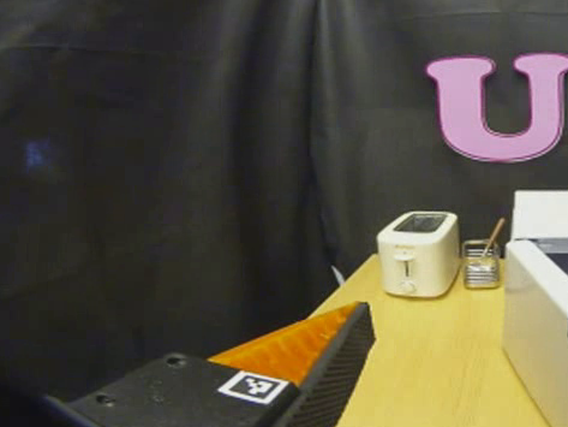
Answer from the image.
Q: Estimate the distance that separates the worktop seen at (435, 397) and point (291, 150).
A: approx. 663 millimeters
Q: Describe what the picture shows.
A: A pale wooden table holds a cream toaster, a small container with a stick in it and a white box-like object, in front of a black curtain with a pink letter U, with part of a black and orange gripper in the foreground.
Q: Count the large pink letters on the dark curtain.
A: One
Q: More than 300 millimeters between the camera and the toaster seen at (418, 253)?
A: yes
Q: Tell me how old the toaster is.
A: I can't tell the toaster's age from a photo.
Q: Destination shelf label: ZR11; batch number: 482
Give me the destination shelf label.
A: ZR11
